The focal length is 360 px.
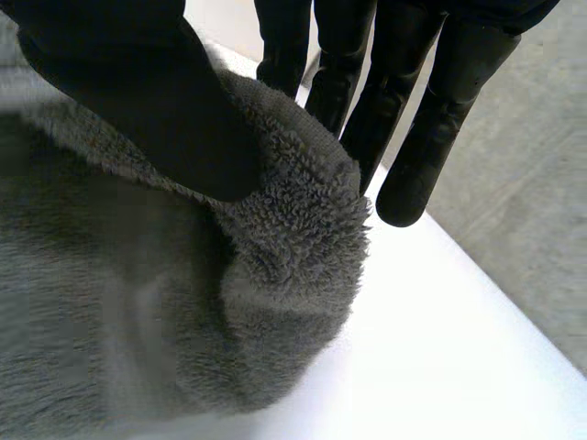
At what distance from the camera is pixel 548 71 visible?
1.847ft

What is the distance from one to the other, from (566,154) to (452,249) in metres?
0.22

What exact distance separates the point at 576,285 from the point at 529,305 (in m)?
0.07

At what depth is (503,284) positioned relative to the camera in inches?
22.86

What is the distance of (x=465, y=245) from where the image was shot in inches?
24.77

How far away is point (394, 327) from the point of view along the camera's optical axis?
1.003ft

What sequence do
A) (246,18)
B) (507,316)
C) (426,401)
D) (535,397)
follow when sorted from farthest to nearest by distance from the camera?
(246,18)
(507,316)
(535,397)
(426,401)

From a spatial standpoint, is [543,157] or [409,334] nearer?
[409,334]

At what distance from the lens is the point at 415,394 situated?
0.26 m

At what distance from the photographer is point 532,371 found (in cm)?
40.3

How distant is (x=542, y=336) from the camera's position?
0.53 m

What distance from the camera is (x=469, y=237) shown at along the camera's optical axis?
626 mm

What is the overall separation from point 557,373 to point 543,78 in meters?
0.44

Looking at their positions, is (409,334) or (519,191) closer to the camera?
(409,334)

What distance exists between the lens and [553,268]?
53.7 centimetres

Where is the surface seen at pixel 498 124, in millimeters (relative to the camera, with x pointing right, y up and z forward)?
(353, 158, 608)

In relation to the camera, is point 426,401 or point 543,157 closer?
point 426,401

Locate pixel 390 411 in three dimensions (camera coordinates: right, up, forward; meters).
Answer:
(0.064, -0.124, 0.228)

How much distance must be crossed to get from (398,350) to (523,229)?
0.41m

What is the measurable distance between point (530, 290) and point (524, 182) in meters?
0.17

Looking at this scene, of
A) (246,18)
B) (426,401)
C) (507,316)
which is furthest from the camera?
(246,18)

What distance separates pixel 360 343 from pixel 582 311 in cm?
44.1

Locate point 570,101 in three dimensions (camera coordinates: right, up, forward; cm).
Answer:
(42.3, 17.5, 54.0)
